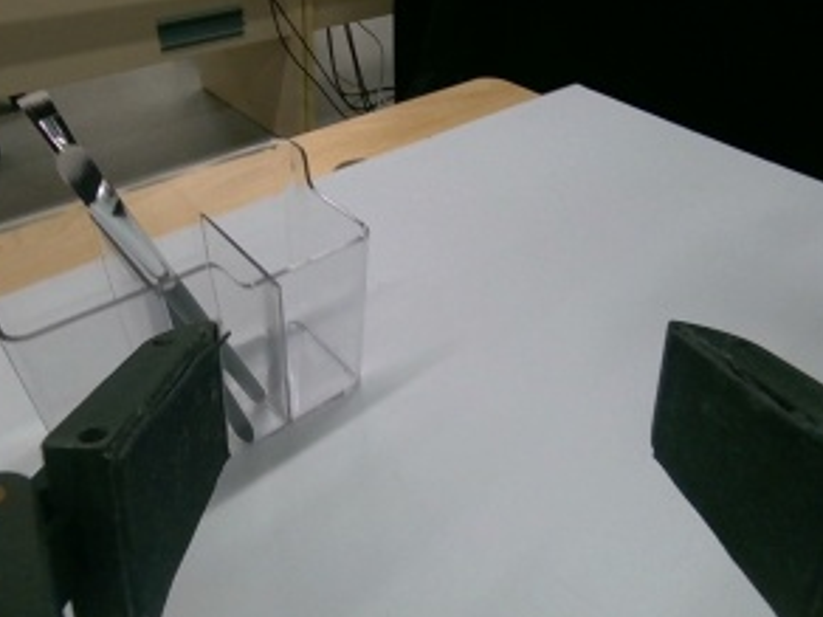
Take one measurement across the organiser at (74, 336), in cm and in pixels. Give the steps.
Actual size ≈ 12.3 cm
Edges: (15, 366), (365, 258)
Size in the image = √((365 − 15)² + (366 − 258)²) = 366 px
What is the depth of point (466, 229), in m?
0.39
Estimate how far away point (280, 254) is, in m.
0.28
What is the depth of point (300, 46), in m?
1.59
